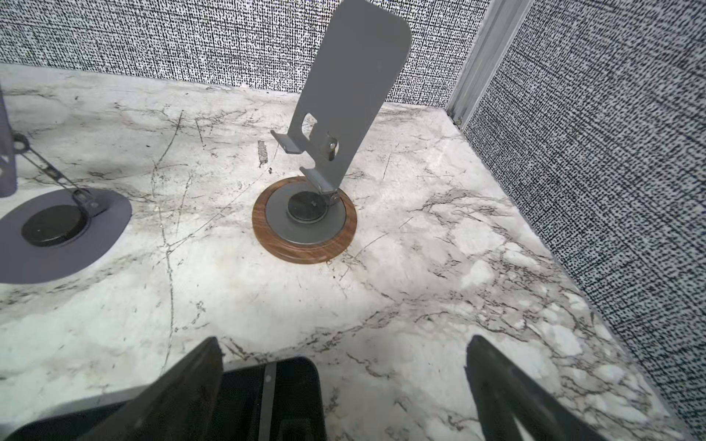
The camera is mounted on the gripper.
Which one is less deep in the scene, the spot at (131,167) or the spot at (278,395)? The spot at (278,395) is nearer the lens.
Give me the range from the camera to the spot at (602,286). Roughly 26.5 centimeters.
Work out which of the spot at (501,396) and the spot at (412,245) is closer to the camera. The spot at (501,396) is the nearer one.
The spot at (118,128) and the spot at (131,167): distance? It comes to 6.9 centimeters.
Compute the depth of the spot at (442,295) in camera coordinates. Depth: 19.9 centimeters.
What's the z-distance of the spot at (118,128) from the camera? 26.5 centimeters, roughly.
